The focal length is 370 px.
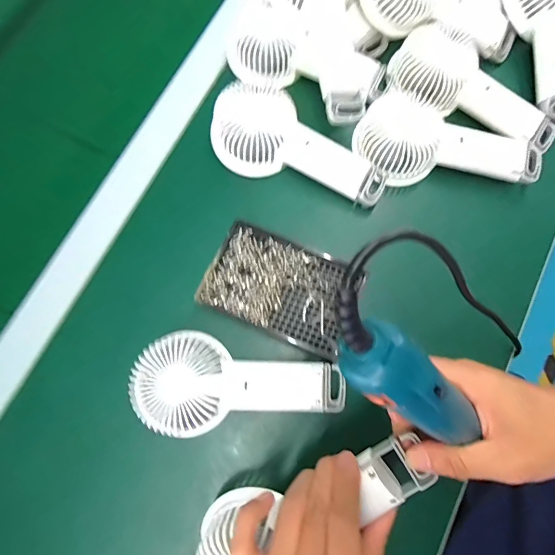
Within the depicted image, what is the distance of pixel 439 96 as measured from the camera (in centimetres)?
37.6

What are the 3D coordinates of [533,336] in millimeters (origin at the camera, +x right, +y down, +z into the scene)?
(798, 186, 1106)

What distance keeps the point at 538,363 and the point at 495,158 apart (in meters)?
1.02

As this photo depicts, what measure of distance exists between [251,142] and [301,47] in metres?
0.12

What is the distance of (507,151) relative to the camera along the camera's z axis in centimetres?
35.8

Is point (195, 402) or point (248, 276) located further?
point (248, 276)

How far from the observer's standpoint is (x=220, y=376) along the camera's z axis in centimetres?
30.8

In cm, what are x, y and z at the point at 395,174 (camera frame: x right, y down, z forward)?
(12.0, -10.5, 37.0)

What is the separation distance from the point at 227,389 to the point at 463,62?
1.292 ft

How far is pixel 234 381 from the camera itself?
306 millimetres

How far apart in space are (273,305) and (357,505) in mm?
173

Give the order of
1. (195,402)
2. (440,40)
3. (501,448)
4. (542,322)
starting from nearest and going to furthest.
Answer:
(501,448) < (195,402) < (440,40) < (542,322)

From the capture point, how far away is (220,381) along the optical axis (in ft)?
1.00

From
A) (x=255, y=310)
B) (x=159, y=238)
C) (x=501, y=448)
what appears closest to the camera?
(x=501, y=448)

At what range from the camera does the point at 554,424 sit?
0.22m

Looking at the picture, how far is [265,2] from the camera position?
0.39 metres

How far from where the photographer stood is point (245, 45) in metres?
0.39

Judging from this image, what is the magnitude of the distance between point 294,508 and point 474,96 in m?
0.41

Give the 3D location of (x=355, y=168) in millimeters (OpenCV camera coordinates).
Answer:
(79, -109, 368)

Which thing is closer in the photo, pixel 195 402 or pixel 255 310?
pixel 195 402

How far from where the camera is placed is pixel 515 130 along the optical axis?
14.74 inches

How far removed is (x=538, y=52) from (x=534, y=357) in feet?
3.31

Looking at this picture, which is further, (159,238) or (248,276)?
(159,238)
